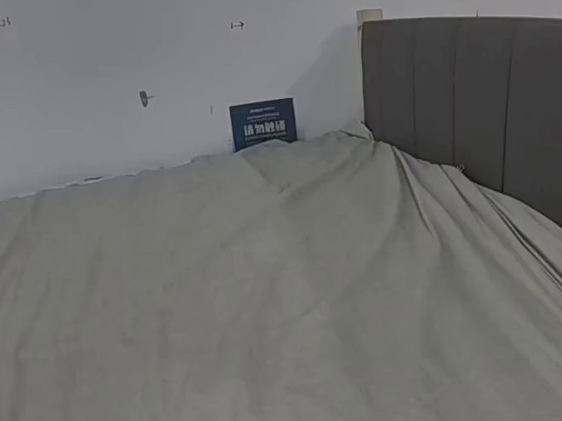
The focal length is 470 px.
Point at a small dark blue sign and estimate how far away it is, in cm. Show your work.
Pixel: (261, 121)
Opposite edges: (231, 128), (295, 120)
Span in the image = √((295 - 231)² + (128 - 120)²) = 64 px
True span ≈ 17.6 cm
Distance from the camera = focal length · true span / span in the image = 470 · 17.6 / 64 = 129.2 cm
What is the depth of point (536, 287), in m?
0.48
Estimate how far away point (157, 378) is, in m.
0.45
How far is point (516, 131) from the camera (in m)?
0.58
